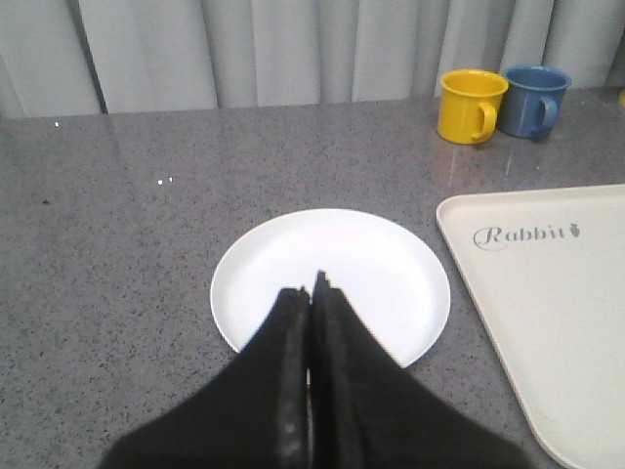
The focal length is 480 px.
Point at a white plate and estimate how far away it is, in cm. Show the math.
Location: (392, 277)
Endpoints: (215, 273), (449, 294)
Apparent span = √((449 - 215)² + (294 - 273)²) = 235 px
Real span ≈ 18.6 cm
Depth = focal length × real span / apparent span = 480 × 18.6 / 235 = 38.0 cm
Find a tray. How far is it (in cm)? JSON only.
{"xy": [539, 254], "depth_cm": 41.6}
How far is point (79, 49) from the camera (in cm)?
62.1
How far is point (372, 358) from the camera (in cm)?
8.4
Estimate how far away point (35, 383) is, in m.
0.334
